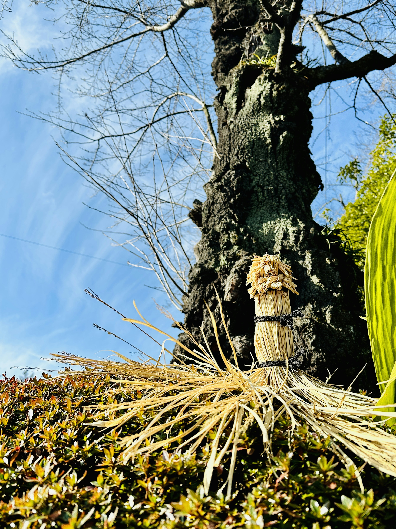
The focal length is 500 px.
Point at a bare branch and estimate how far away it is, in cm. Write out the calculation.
Position in the image: (328, 41)
Edge pixels: (310, 15), (343, 63)
Span in pixels = √((343 - 310)² + (63 - 15)²) = 58 px
Actual span ≈ 32.0 cm
Distance = focal length × actual span / span in pixels = 500 × 32.0 / 58 = 275.9 cm
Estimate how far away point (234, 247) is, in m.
1.855
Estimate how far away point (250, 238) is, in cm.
186.4
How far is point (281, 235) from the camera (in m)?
1.836
